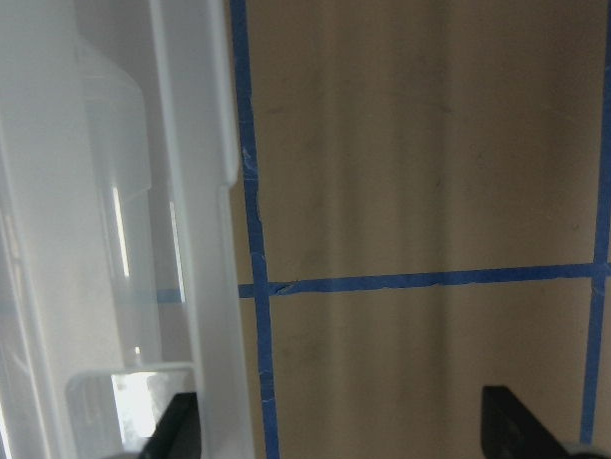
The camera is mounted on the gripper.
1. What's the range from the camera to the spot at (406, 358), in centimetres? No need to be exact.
Close to 33 centimetres.
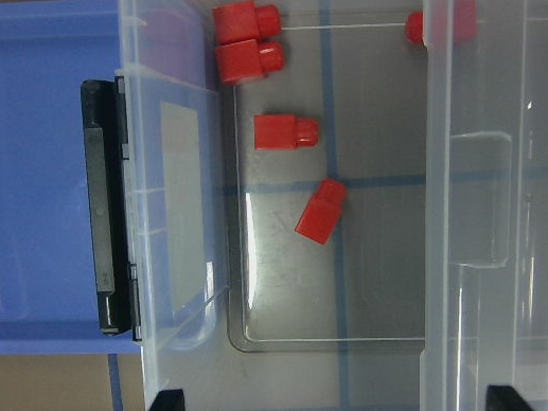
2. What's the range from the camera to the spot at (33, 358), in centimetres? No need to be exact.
Close to 52 centimetres.
